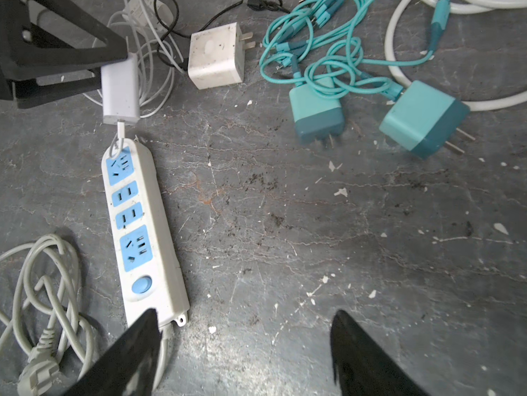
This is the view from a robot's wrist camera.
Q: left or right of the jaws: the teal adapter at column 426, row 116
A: Right!
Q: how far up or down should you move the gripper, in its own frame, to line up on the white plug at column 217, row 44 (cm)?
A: Shift 9.9 centimetres up.
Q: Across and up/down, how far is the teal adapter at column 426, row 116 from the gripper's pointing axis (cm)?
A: Shift 14.0 centimetres right and 5.0 centimetres up.
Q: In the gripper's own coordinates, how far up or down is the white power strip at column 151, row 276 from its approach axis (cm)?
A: Move the gripper 8.4 centimetres down.
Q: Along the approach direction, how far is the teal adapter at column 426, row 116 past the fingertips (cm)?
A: 12.1 centimetres forward.
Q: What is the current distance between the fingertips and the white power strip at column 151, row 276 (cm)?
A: The gap is 15.7 centimetres.
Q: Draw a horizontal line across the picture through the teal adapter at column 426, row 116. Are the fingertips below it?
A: Yes.
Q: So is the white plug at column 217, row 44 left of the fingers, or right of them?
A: The white plug at column 217, row 44? left.
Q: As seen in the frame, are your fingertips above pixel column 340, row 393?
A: Yes.
